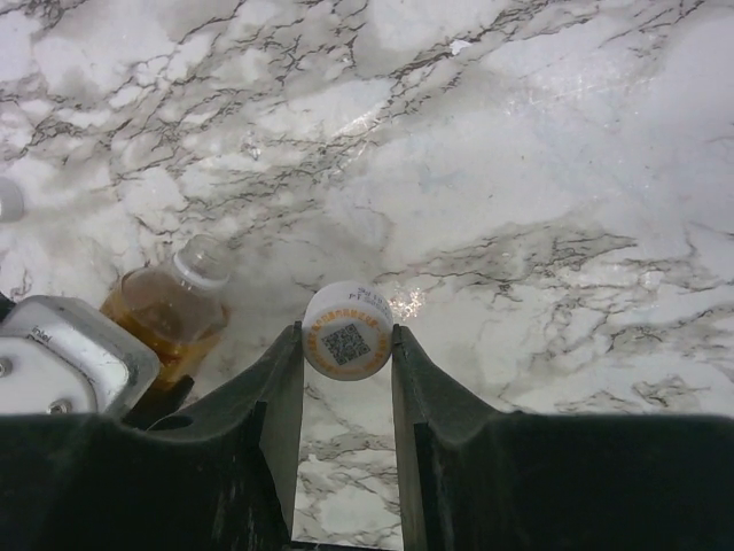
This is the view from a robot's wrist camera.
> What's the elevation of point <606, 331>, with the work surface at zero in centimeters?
0.0 cm
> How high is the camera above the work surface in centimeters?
24.4 cm
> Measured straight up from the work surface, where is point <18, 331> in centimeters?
15.0 cm
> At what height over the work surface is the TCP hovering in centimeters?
11.1 cm
